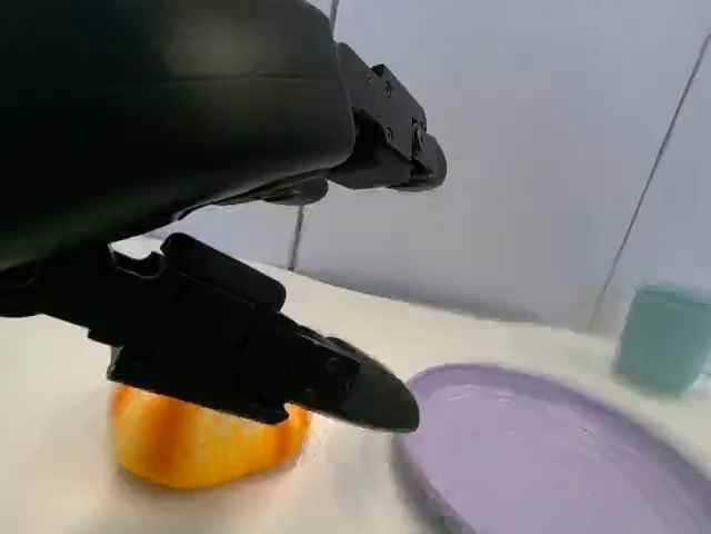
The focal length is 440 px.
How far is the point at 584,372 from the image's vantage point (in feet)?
1.417

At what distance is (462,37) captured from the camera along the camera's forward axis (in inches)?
17.55

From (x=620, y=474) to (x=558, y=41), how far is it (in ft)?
1.316

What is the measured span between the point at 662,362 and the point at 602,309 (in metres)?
0.136

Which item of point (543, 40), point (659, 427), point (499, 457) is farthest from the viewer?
point (543, 40)

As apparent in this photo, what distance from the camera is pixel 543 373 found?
411 mm

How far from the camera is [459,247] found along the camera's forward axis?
514 mm

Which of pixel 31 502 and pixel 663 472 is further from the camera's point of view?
pixel 663 472

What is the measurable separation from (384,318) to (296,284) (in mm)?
111

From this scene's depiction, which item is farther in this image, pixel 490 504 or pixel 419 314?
pixel 419 314

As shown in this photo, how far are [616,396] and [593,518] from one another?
181mm

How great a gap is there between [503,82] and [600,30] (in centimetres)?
10.4

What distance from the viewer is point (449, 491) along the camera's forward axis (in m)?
0.243

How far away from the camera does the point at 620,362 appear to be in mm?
431

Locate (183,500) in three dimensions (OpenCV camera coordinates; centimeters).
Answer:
(-8.6, 11.2, 21.0)

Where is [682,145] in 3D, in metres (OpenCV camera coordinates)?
(0.345, -0.133, 0.465)

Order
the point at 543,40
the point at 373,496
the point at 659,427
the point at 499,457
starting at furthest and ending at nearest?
the point at 543,40
the point at 659,427
the point at 499,457
the point at 373,496

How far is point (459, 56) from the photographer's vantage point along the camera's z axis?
1.481ft

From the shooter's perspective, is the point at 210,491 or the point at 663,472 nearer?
the point at 210,491

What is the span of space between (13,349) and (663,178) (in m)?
0.617

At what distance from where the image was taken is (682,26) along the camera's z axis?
429 mm

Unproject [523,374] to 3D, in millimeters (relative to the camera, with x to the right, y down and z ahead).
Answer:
(127, 83, 342)

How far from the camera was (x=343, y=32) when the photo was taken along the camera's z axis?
0.452m
